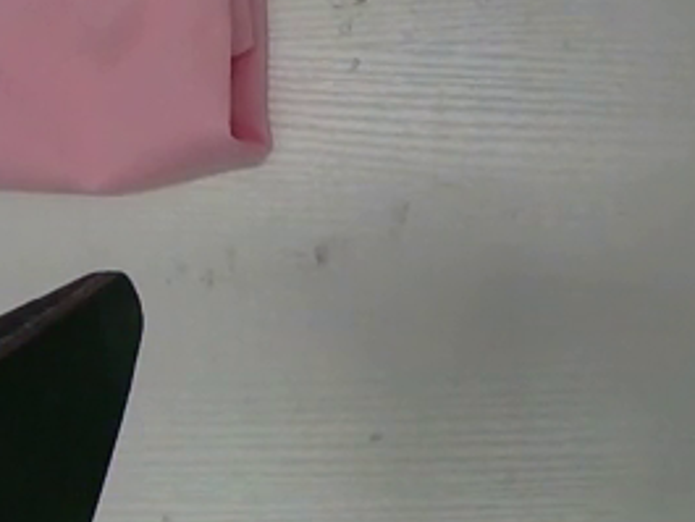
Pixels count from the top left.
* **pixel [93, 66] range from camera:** 319 mm
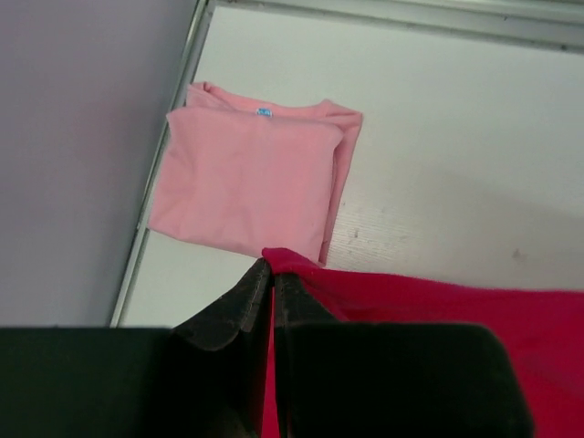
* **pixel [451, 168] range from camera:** 446 mm
